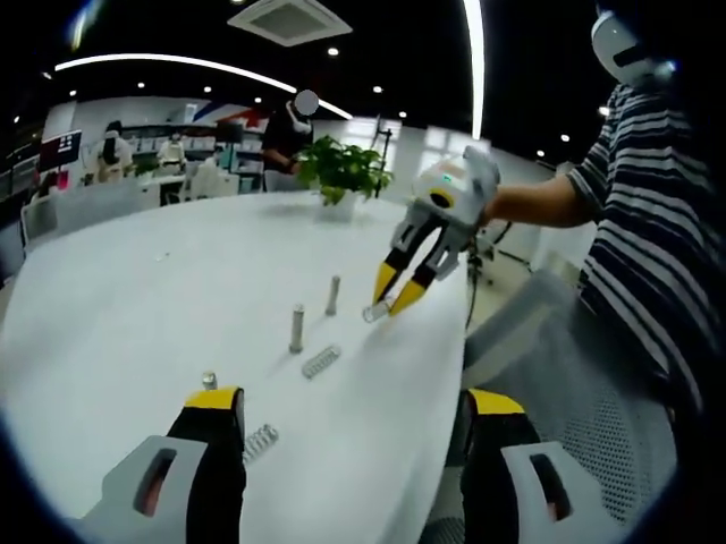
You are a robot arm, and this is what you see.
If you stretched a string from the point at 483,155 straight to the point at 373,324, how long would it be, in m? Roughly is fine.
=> The 3D distance between the point at 483,155 and the point at 373,324 comes to 0.26 metres.
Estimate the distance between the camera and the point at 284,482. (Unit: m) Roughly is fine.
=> Looking through the camera, the point at 284,482 is about 0.13 metres away.
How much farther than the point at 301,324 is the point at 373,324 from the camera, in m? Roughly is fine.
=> The camera's distance to the point at 373,324 is greater than its distance to the point at 301,324 by 0.10 metres.
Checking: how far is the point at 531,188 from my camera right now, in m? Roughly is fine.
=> The depth of the point at 531,188 is 0.27 metres.
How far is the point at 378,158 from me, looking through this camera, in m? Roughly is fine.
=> Seen from the camera, the point at 378,158 lies at a depth of 0.82 metres.
